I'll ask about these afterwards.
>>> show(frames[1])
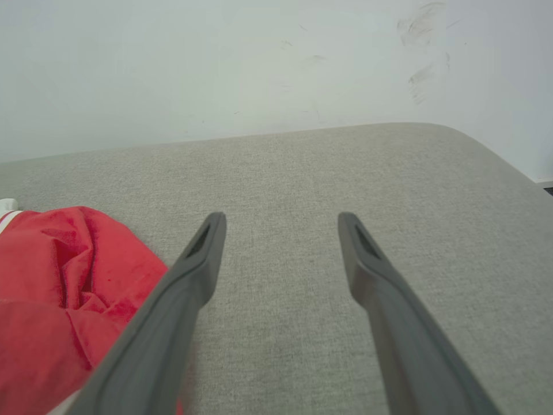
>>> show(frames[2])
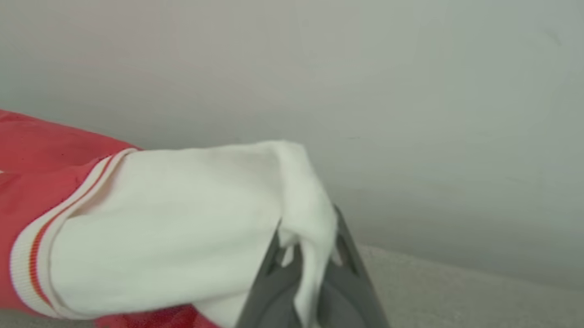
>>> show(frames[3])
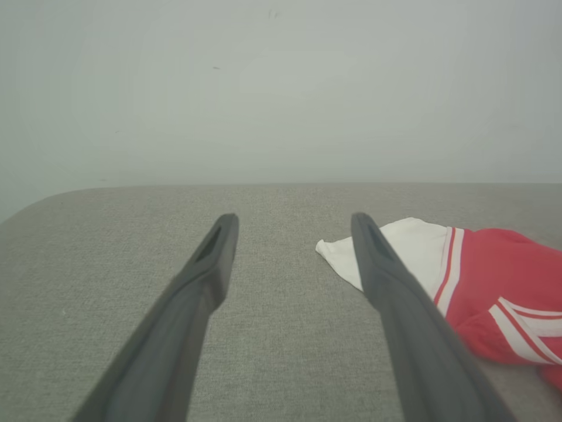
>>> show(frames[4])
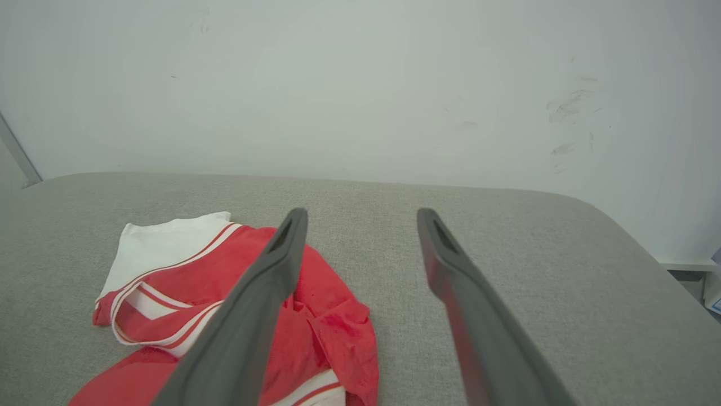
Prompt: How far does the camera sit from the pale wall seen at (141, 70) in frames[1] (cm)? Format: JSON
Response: {"answer_cm": 50.6}

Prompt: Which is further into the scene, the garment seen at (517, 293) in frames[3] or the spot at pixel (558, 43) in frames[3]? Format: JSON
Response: {"answer": "spot at pixel (558, 43) in frames[3]"}

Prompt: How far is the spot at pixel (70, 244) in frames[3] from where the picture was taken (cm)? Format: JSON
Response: {"answer_cm": 34.0}

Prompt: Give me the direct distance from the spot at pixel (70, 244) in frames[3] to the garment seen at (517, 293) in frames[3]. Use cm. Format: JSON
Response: {"answer_cm": 46.1}

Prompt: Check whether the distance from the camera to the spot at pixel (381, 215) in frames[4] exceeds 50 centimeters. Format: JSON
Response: {"answer": false}

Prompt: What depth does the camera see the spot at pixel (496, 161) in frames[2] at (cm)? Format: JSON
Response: {"answer_cm": 34.0}

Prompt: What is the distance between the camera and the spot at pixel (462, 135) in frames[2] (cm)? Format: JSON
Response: {"answer_cm": 32.9}

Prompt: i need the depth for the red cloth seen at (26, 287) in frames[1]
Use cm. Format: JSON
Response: {"answer_cm": 18.7}

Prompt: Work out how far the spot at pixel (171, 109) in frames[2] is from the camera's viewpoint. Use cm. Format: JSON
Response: {"answer_cm": 37.2}

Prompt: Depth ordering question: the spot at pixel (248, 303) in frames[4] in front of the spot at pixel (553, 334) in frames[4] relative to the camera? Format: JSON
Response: {"answer": true}

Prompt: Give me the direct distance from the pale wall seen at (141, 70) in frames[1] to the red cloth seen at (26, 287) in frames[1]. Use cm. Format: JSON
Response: {"answer_cm": 44.8}

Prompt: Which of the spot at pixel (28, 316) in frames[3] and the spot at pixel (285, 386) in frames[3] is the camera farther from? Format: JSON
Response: {"answer": "spot at pixel (28, 316) in frames[3]"}

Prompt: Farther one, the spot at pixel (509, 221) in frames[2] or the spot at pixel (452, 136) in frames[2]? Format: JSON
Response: {"answer": "spot at pixel (509, 221) in frames[2]"}

